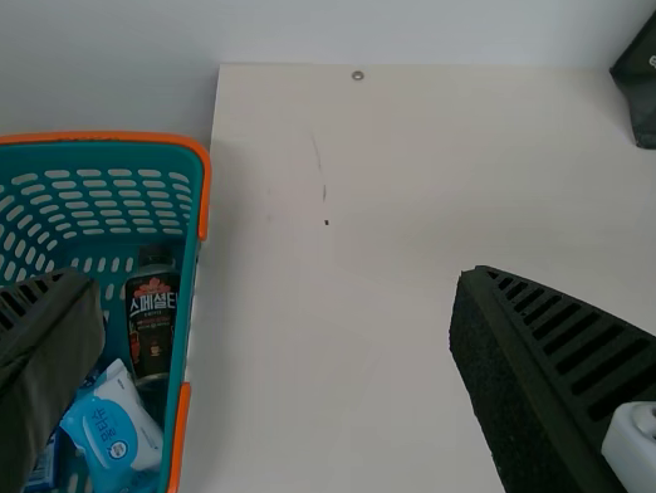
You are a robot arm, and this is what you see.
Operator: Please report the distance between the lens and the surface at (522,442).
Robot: Roughly 8.2 cm.
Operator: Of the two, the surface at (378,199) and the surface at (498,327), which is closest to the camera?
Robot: The surface at (498,327).
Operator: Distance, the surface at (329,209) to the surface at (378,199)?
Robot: Roughly 5.3 cm.
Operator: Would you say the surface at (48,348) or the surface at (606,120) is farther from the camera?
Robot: The surface at (606,120).
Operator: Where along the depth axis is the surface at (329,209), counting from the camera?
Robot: Roughly 51.0 cm.
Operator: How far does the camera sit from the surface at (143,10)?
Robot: Roughly 52.2 cm.
